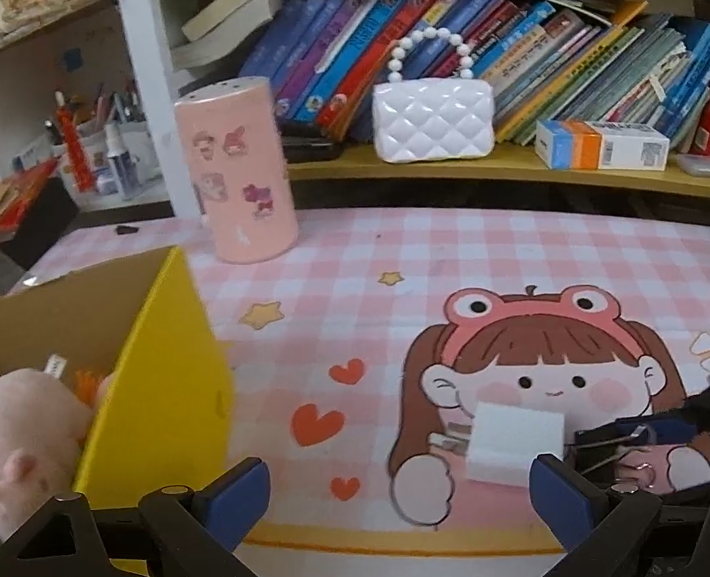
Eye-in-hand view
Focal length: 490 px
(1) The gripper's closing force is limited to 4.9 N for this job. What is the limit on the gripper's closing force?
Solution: 4.9 N
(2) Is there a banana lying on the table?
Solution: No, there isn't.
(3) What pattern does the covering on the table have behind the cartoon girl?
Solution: Pink and white checks
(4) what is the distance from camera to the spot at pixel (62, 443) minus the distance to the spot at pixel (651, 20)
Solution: -0.210 metres.
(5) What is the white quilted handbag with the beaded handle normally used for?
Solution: It is used for carrying small personal belongings.
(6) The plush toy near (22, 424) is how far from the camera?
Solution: 0.200 metres.
